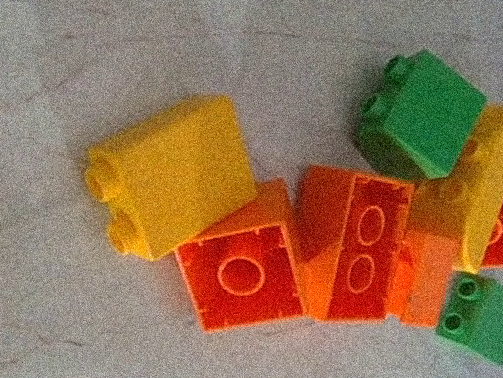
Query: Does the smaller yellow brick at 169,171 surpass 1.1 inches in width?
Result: Yep.
